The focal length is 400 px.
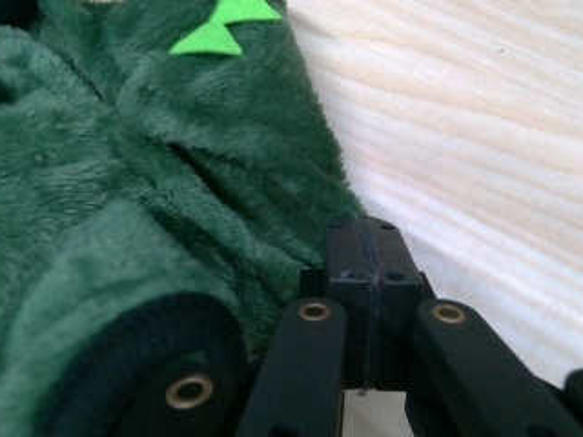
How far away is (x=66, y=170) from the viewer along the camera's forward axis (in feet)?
0.289

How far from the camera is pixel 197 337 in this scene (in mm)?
73

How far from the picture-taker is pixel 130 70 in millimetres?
99

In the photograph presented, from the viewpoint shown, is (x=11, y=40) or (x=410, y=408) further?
(x=11, y=40)

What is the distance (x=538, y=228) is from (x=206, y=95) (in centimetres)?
10.8

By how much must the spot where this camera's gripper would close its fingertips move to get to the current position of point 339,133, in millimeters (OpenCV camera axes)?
(1, -37, 31)

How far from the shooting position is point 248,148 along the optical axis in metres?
0.093

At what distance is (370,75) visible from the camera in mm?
151

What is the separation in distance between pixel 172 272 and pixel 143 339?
1.3 cm

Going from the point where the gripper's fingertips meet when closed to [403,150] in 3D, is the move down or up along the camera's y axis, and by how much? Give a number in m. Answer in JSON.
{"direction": "up", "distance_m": 0.031}

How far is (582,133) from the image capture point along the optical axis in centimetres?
13.3

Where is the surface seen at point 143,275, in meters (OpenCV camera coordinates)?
(-0.026, 0.010, 0.073)

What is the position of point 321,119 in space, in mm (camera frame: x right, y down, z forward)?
(9, -28, 113)

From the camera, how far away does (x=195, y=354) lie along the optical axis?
2.87 inches

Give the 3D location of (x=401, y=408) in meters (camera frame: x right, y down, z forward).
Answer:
(0.030, 0.052, 0.106)

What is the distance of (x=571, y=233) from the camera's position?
12.1cm

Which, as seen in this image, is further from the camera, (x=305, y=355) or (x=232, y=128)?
(x=232, y=128)

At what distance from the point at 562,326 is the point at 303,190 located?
3.43 inches

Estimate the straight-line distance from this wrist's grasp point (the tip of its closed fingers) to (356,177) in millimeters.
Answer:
32

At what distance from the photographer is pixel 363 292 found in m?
0.075

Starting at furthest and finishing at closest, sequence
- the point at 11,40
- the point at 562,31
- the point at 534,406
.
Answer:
the point at 562,31 → the point at 11,40 → the point at 534,406

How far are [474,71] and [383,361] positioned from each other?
12.2 centimetres

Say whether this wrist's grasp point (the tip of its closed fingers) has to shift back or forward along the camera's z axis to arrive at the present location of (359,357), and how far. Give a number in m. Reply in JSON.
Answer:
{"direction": "back", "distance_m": 0.034}

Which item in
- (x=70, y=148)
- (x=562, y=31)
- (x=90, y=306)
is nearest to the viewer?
(x=90, y=306)

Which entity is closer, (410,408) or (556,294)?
(410,408)

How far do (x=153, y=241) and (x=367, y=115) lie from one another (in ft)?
0.311

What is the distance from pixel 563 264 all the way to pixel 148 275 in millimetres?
119
